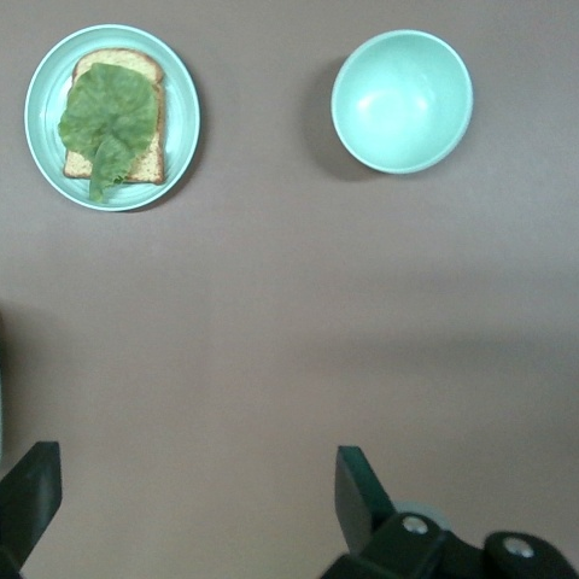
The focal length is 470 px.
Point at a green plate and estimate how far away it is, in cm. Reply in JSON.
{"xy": [51, 81], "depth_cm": 52.7}
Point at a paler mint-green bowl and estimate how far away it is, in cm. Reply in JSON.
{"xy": [402, 93], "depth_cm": 49.9}
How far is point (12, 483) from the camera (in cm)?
12.2
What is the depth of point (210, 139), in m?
0.534
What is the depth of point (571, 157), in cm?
50.5
